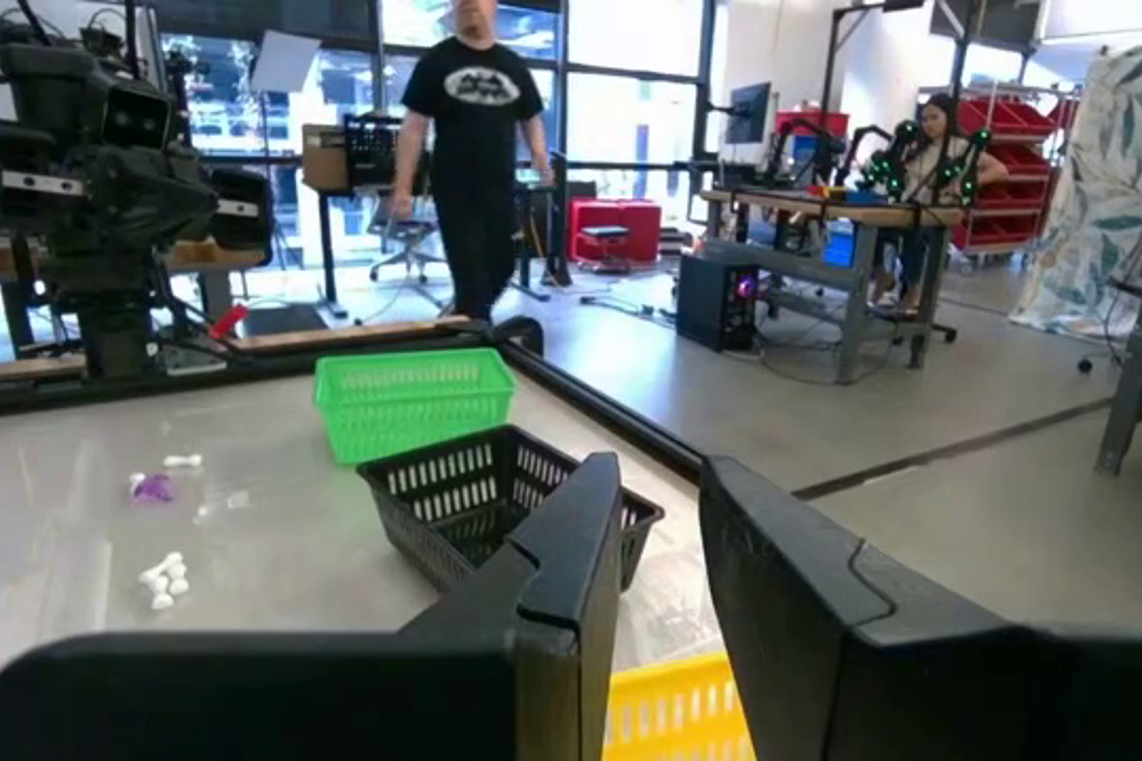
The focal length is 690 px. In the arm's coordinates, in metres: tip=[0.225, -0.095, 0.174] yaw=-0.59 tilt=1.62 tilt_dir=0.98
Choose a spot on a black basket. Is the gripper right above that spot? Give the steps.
Black basket: pixel (457, 489)
Going straight down, the gripper lands: below the image
Error right in the image ≈ -0.100 m
Error up in the image ≈ 0.305 m
Image right, in the arm's axes = (cos(yaw), sin(yaw)) = (cos(-0.59), sin(-0.59)) = (0.831, -0.556)
Image up, in the arm's axes = (-sin(yaw), cos(yaw)) = (0.556, 0.831)
Move = error right · image right + error up · image up = -0.100 · (0.831, -0.556) + 0.305 · (0.556, 0.831) = (0.086, 0.309) m
Goal = tip + move = (0.225, -0.095) + (0.086, 0.309) = (0.311, 0.214) m
Length of the move = √(0.086² + 0.309²) = 0.321 m
Lined up (within 0.02 m)? 0.321 ≥ 0.02, so no
